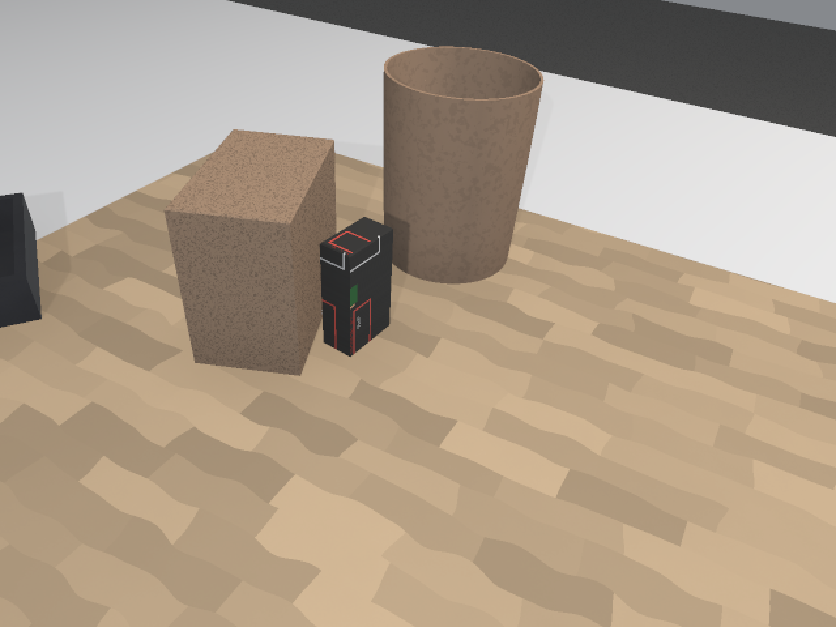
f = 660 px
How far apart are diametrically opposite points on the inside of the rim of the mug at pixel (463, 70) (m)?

0.086

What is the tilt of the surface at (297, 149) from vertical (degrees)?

90

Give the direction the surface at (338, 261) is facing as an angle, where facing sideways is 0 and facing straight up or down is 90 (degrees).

0

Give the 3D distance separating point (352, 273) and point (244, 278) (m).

0.050

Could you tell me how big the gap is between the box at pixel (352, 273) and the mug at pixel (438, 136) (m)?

0.046

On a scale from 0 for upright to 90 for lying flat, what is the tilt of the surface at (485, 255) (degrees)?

2

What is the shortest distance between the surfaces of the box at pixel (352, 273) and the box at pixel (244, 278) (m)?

0.005

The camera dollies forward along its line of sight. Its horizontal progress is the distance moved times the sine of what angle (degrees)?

52

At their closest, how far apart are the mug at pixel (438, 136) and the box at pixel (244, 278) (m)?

0.036

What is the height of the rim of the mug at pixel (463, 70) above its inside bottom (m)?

0.112

